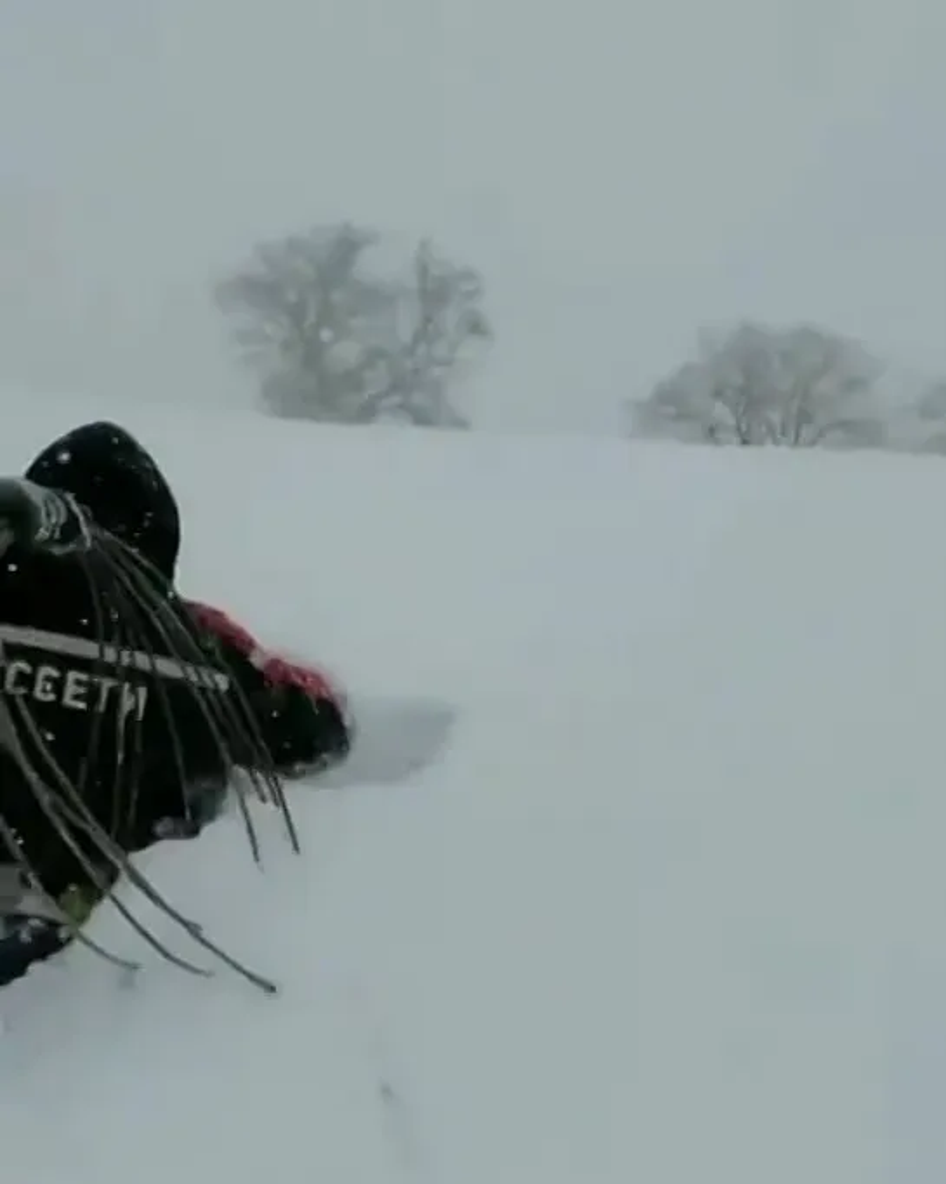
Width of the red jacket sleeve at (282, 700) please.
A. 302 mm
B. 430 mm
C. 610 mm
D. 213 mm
D
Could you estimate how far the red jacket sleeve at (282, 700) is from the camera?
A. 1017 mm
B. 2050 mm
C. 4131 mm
C
